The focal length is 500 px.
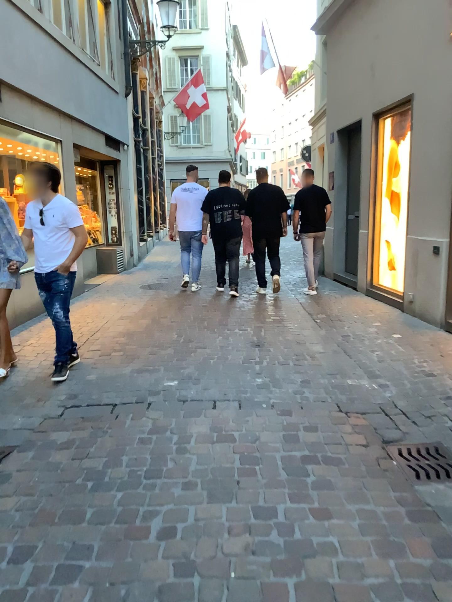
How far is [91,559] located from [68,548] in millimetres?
139

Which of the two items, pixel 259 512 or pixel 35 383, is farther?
pixel 35 383

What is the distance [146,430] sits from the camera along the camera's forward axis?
2.83m

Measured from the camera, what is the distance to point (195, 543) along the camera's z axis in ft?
6.16

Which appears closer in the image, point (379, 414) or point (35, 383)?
point (379, 414)

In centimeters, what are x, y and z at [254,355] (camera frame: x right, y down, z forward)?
(26, 54, 443)

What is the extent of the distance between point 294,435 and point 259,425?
0.77 feet

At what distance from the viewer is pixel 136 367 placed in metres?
4.10

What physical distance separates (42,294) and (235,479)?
2.26 m

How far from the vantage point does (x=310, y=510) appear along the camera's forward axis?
2.11 meters

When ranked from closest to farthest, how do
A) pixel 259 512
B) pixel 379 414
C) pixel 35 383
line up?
pixel 259 512
pixel 379 414
pixel 35 383

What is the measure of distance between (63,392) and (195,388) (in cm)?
93

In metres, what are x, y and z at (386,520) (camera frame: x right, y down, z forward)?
(0.65, 0.91, 2.04)

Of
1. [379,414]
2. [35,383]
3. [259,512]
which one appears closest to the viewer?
[259,512]

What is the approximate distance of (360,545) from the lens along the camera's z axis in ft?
6.08

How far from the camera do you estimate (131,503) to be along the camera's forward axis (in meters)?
2.27

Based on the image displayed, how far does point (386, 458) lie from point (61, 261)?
271 cm

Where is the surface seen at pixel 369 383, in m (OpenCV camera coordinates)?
(1.07, 0.66, 3.72)

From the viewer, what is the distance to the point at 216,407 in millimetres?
3252

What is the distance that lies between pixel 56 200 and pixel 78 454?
2.07 metres

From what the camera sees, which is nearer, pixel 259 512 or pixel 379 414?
pixel 259 512

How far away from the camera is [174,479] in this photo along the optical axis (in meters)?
2.33

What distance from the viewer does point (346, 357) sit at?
14.3ft
